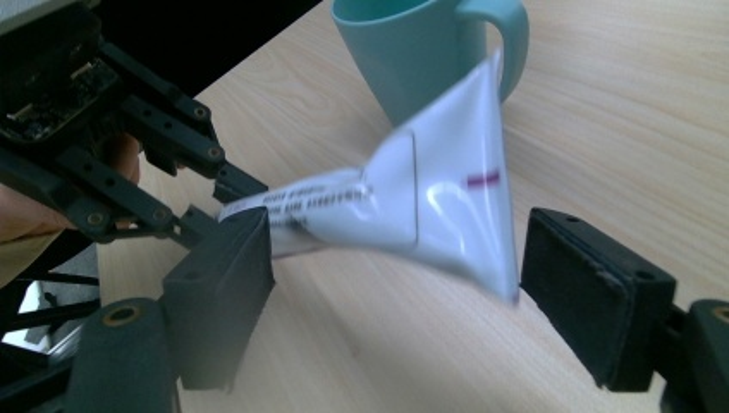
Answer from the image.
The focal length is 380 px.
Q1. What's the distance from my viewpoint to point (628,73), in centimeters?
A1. About 23.7 cm

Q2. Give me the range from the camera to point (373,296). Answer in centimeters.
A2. About 21.4 cm

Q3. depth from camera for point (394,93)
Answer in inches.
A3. About 9.2 in

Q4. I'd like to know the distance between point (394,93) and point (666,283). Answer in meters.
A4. About 0.192 m

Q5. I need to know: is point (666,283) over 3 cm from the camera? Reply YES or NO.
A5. YES

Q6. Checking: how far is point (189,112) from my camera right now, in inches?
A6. About 7.1 in

